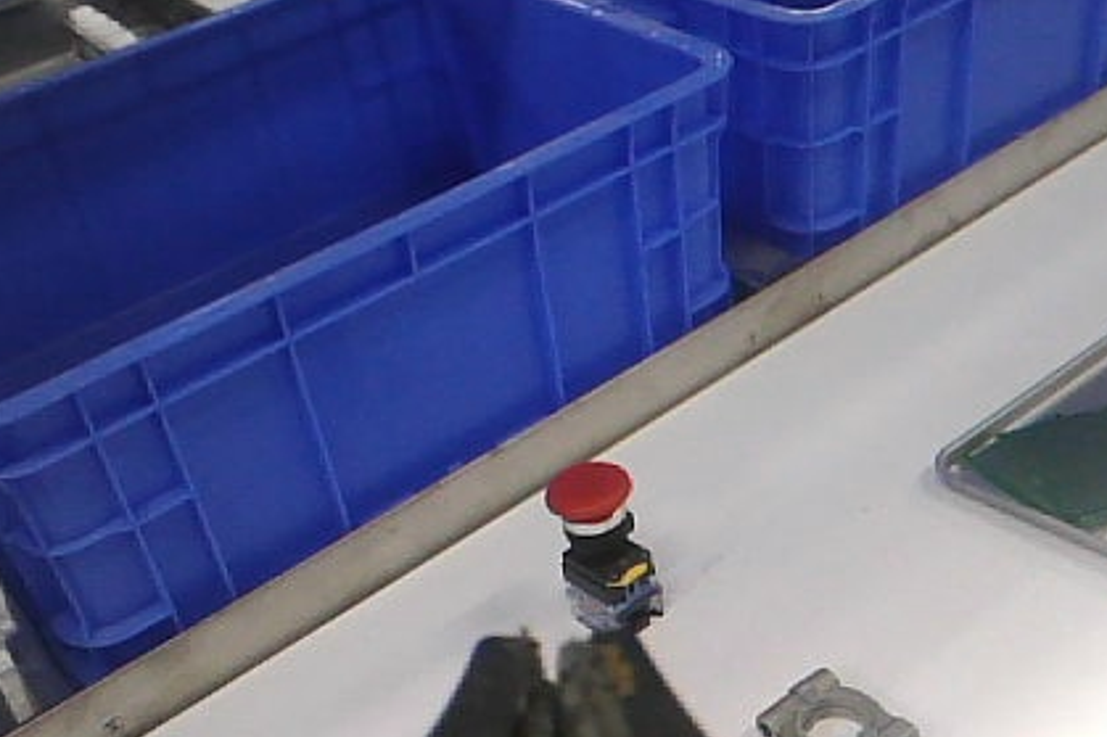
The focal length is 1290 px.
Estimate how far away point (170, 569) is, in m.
0.60
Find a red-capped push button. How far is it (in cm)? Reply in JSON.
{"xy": [593, 490], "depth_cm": 55.9}
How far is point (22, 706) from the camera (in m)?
0.58
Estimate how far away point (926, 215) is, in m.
0.82
